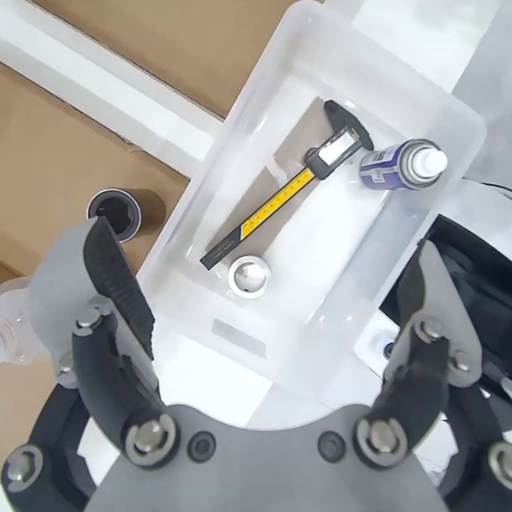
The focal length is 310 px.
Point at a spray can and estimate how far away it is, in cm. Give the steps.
Location: (414, 163)
Edge pixels: (403, 143), (404, 188)
Span in the image = sqrt((404 - 403)^2 + (188 - 143)^2) = 45 px
Physical span: about 3.9 cm
Distance from the camera = focal length * physical span / span in the image = 310 * 3.9 / 45 = 26.9 cm
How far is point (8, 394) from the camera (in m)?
0.316
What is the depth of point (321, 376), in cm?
28.9
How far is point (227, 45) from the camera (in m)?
0.330
